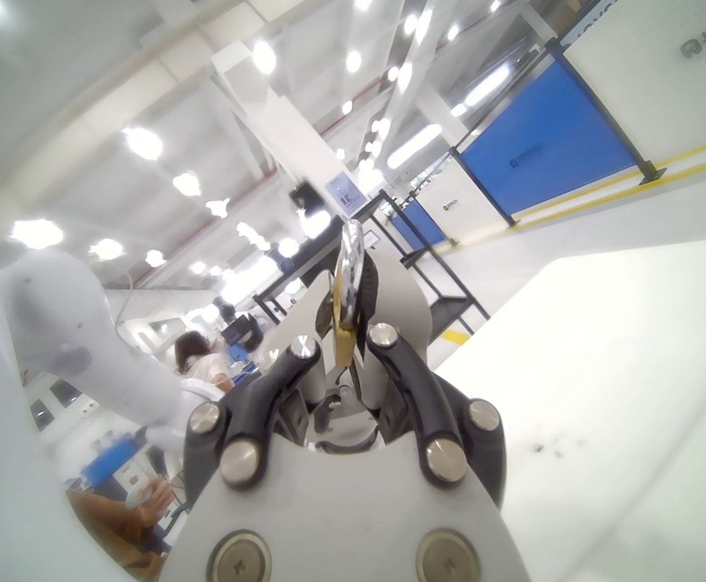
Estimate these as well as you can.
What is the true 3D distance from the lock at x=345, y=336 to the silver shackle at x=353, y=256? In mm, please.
About 31 millimeters
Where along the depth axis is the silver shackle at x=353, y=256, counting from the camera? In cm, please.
About 11 centimeters
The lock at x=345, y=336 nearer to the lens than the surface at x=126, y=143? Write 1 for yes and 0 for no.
1
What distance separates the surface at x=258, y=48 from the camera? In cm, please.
About 325 centimeters
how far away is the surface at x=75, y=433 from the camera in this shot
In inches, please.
About 152 inches
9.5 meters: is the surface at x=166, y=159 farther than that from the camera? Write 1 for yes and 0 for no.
0
